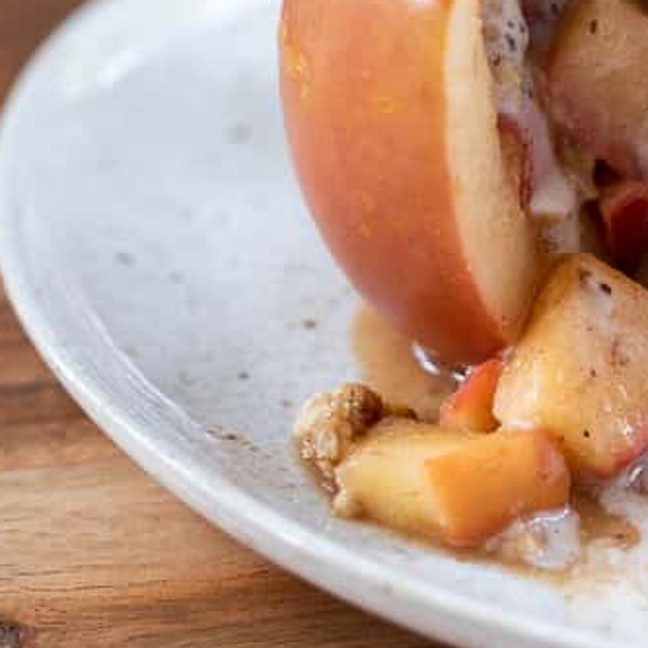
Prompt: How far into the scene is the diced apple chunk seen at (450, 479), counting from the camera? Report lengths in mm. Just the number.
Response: 376

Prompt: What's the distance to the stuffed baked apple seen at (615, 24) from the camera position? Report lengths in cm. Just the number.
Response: 41.1

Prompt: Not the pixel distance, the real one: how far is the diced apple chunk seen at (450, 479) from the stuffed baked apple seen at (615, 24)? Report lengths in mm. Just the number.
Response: 63

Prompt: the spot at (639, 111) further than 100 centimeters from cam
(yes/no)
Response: No

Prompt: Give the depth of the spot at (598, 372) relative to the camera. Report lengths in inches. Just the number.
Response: 15.5

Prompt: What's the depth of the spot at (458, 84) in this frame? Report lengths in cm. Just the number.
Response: 39.1

